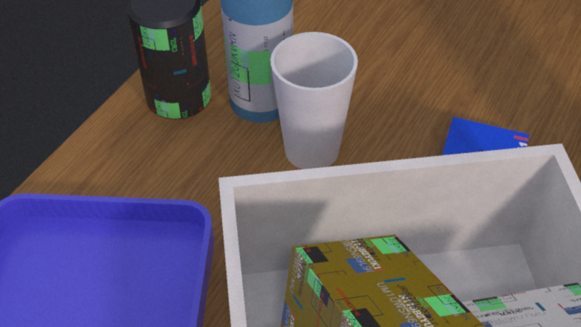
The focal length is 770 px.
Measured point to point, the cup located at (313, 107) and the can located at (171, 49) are 14.6 cm apart.
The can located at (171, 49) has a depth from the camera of 69.2 cm.
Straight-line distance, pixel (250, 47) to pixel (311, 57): 5.5 cm.
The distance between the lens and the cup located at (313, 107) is 64.4 cm.
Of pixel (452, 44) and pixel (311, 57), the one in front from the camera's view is pixel (311, 57).
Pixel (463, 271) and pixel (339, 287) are 23.6 cm apart.
